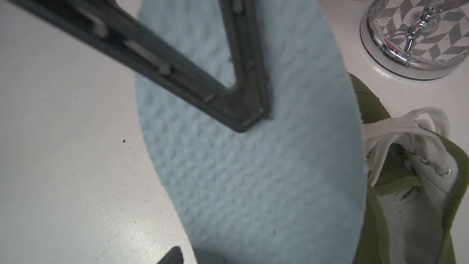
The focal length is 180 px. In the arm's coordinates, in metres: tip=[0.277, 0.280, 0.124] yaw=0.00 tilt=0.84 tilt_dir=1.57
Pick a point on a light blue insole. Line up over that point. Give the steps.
Light blue insole: pixel (250, 176)
Where the gripper would land: (240, 237)
Offset right in the picture: about 0.000 m
Offset up in the picture: about 0.027 m
Picture right, in the arm's axes = (cos(yaw), sin(yaw)) = (cos(0.00), sin(0.00)) = (1.000, 0.000)
Picture up, in the arm's axes = (-sin(yaw), cos(yaw)) = (0.000, 1.000)
Move = offset right * picture right + offset up * picture up = 0.000 * (1.000, 0.000) + 0.027 * (0.000, 1.000) = (0.000, 0.027) m
Goal = tip + move = (0.277, 0.280) + (0.000, 0.027) = (0.277, 0.307) m
Distance to move = sqrt(0.000^2 + 0.027^2) = 0.027 m
Lined up before the move (within 0.02 m)? 0.027 >= 0.02, so no
